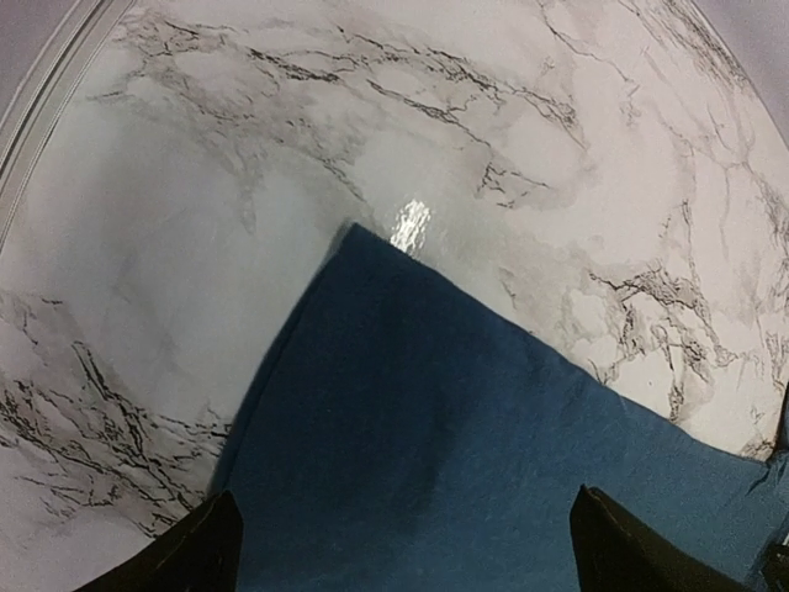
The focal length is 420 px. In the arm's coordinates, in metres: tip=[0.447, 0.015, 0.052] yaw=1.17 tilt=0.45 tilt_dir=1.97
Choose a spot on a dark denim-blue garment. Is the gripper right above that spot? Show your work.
Dark denim-blue garment: at (414, 444)
Spot straight below the gripper: (363, 446)
Offset right in the picture ≈ 0.018 m
Offset up in the picture ≈ -0.002 m
Picture right, in the arm's axes = (cos(yaw), sin(yaw)) = (cos(1.17), sin(1.17)) = (0.390, 0.921)
Picture up, in the arm's axes = (-sin(yaw), cos(yaw)) = (-0.921, 0.390)
Move = offset right × picture right + offset up × picture up = 0.018 × (0.390, 0.921) + (-0.002) × (-0.921, 0.390) = (0.009, 0.016) m
New position = tip + move = (0.447, 0.015) + (0.009, 0.016) = (0.456, 0.031) m
Length of the move = √(0.009² + 0.016²) = 0.018 m
Lined up (within 0.02 m)? 0.018 < 0.02, so yes
